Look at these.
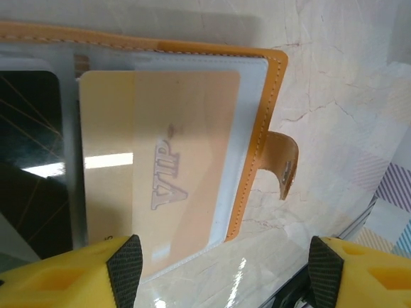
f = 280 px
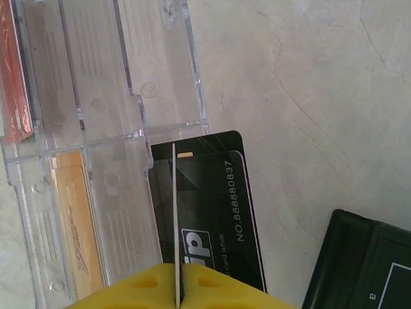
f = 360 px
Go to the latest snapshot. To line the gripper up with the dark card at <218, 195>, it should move 1.4 cm right and 0.6 cm up.
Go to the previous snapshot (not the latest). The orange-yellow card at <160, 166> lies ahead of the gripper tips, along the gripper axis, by 1.4 cm.
